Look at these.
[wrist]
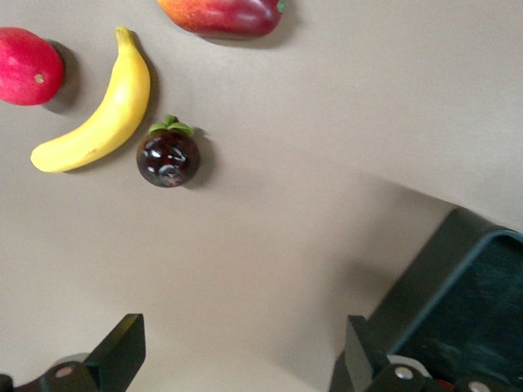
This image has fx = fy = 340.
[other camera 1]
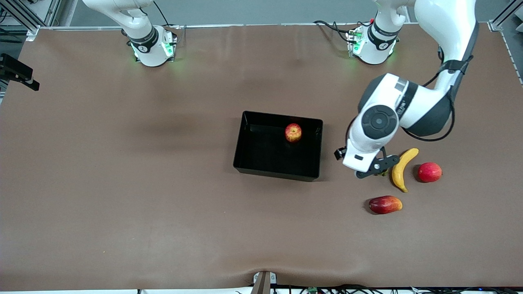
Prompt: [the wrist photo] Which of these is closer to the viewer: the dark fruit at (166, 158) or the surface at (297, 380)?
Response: dark fruit at (166, 158)

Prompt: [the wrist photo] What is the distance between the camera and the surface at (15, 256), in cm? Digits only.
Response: 47.3

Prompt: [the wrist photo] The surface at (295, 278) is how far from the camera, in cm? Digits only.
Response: 36.7

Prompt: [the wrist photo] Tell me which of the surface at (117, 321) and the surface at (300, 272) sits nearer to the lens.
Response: surface at (300, 272)

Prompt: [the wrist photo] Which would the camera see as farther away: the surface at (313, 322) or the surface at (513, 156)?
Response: surface at (313, 322)

